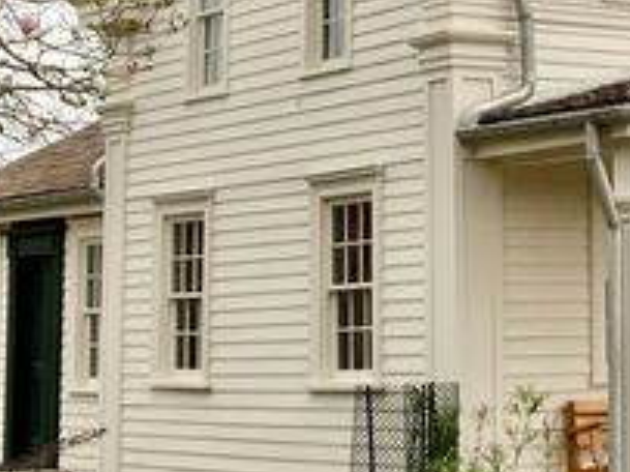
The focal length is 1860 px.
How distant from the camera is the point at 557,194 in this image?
14999 mm

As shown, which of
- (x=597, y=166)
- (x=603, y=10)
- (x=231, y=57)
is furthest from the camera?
(x=231, y=57)

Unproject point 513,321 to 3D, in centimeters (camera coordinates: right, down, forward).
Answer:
(157, 68, 1475)

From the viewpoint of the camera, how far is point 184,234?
1898 cm

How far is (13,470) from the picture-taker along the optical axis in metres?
21.7

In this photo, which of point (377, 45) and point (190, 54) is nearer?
point (377, 45)

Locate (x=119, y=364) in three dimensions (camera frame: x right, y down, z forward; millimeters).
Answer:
(-1947, 1295, 19451)

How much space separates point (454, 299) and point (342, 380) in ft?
6.03

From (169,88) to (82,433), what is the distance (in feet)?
13.8

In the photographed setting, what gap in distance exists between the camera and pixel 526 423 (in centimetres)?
1459

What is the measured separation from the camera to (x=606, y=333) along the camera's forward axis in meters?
14.2

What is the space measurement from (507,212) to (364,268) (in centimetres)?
175

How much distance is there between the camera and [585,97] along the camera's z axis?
1352cm

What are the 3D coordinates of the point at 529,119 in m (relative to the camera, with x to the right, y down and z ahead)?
(1.57, -0.86, 13.68)

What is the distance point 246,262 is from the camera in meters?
17.6

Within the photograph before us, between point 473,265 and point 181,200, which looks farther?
point 181,200

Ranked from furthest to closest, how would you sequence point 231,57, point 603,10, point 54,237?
point 54,237 → point 231,57 → point 603,10

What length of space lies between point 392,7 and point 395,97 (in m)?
0.77

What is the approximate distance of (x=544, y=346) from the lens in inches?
584

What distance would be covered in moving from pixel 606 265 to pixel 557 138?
1.78 m

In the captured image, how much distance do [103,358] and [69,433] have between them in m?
2.01

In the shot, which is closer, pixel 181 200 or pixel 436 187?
pixel 436 187

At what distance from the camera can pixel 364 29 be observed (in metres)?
16.0
